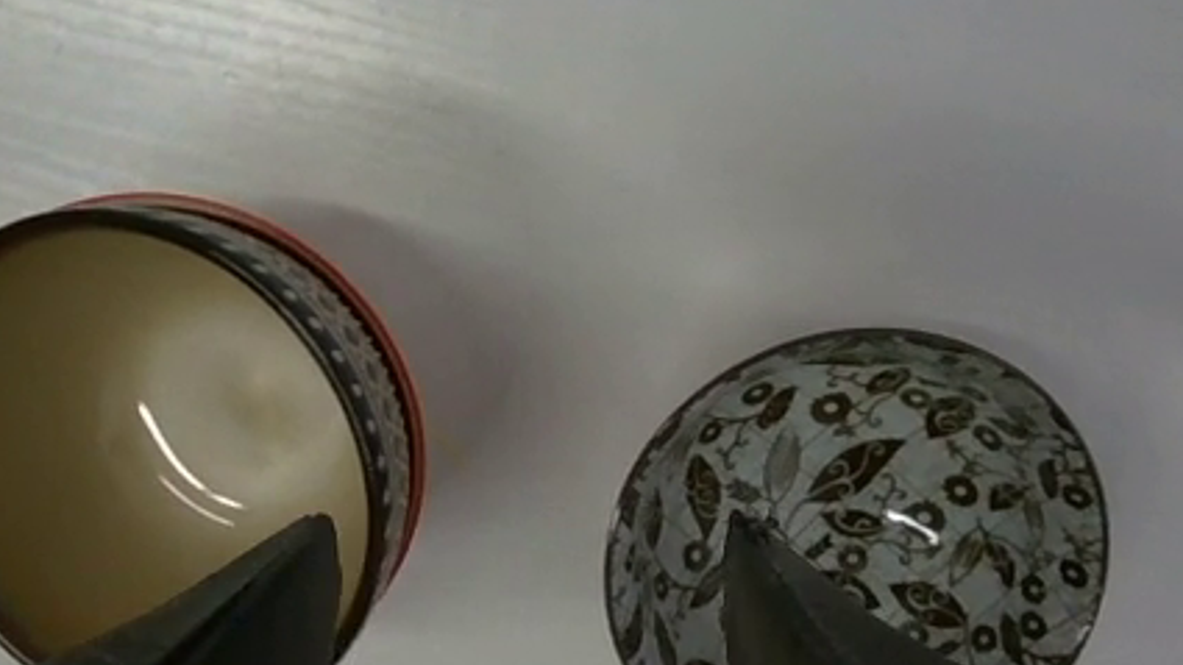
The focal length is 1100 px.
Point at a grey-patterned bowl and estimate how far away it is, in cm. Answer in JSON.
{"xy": [911, 460], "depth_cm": 29.0}
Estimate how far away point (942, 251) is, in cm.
28.8
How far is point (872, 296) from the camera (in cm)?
29.1
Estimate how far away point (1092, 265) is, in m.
0.289
